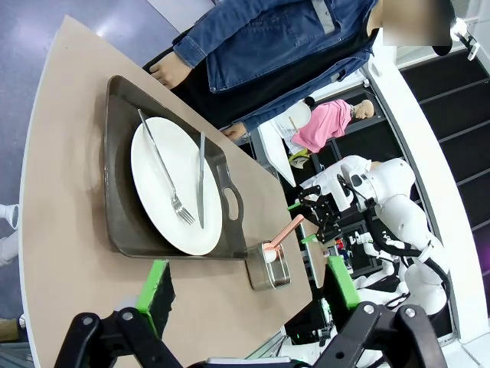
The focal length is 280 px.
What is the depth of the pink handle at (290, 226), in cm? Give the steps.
Real size ~ 11.2 cm
Edges: (271, 247), (302, 215)
Size in the image = sqrt((302 - 271)**2 + (247 - 215)**2) = 45 px
Distance from the camera = focal length * real size / size in the image = 280 * 11.2 / 45 = 69.7 cm
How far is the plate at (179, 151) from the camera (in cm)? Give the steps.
Real size ~ 24.7 cm
Edges: (147, 120), (205, 253)
Size in the image = sqrt((205 - 147)**2 + (253 - 120)**2) = 145 px
Distance from the camera = focal length * real size / size in the image = 280 * 24.7 / 145 = 47.7 cm
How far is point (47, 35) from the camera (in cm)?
115.3
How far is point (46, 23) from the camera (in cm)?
114.3
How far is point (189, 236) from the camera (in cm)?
45.4
